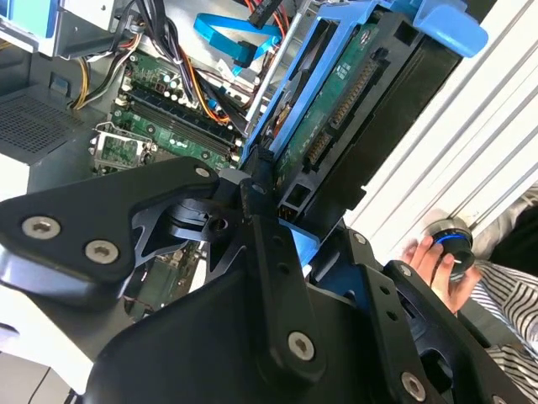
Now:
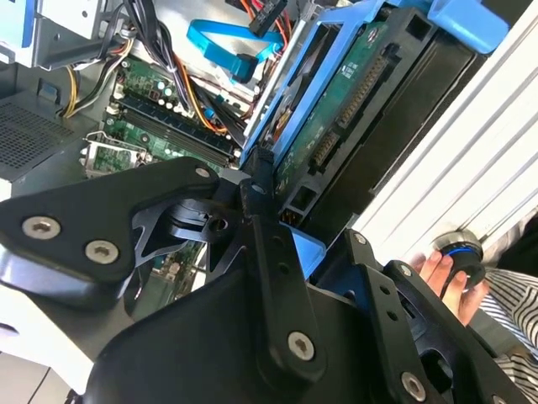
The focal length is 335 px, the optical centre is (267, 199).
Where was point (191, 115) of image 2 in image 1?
[195, 106]
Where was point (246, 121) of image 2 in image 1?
[247, 110]
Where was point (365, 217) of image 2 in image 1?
[357, 209]
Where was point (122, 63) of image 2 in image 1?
[130, 57]
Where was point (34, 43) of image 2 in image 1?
[55, 34]
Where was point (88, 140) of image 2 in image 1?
[97, 130]
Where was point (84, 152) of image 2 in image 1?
[93, 142]
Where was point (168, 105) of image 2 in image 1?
[173, 97]
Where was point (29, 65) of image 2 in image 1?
[50, 54]
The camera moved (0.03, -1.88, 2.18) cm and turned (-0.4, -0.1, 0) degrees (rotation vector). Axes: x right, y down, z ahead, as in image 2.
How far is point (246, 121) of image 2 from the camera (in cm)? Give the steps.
In image 1: (247, 110)
Lens distortion: small
Without the rotation = (247, 110) rotated by (0.4, 0.1, 0) degrees = (248, 108)
Disparity in y = 108 - 121 = -13 px
Pixels from centre = 108 - 199 = -91 px
Depth = (focal length * move down - pixels from centre * move ahead) / disparity = (335 * (-1.88) - (-91) * 2.18) / (-13) = (-629.8 - (-198.38)) / (-13) = -431.42 / (-13) = 33.2 cm
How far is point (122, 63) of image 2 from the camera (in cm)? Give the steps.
In image 1: (130, 57)
Lens distortion: small
Without the rotation = (130, 57) rotated by (0.4, 0.1, 0) degrees = (130, 54)
Disparity in y = 54 - 63 = -9 px, too small to triangulate
Estimated depth ≈ 35.1 cm
